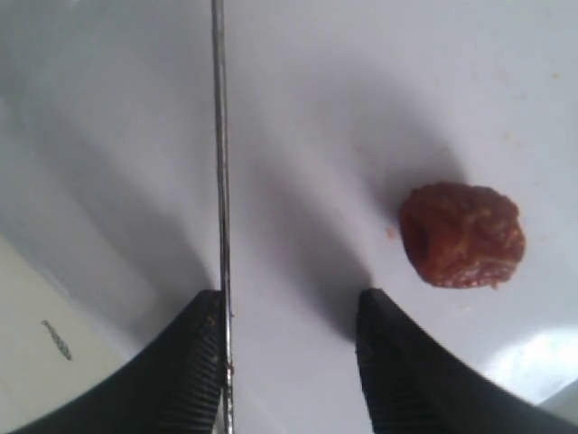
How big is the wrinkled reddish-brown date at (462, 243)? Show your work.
Real size ≈ 2.3 cm
Edge pixels: (462, 184), (462, 287)
Size in pixels = 287 - 184 = 103 px
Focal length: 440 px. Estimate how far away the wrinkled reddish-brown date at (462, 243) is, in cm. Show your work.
Distance from the camera = focal length · real size / size in pixels = 440 · 2.3 / 103 = 9.8 cm
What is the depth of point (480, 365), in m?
0.13
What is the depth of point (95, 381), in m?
0.13
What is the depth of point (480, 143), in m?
0.11
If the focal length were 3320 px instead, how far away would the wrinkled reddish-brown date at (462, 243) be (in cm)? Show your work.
Distance from the camera = focal length · real size / size in pixels = 3320 · 2.3 / 103 = 74.1 cm
